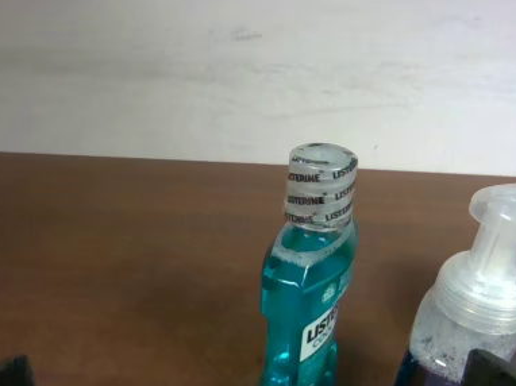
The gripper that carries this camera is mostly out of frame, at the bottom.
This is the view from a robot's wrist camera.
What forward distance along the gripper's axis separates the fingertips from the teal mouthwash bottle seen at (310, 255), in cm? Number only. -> 10.2
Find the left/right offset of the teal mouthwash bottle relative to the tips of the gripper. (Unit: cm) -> right by 2.7
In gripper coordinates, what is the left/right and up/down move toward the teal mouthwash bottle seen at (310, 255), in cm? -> right by 2.7 and down by 3.0
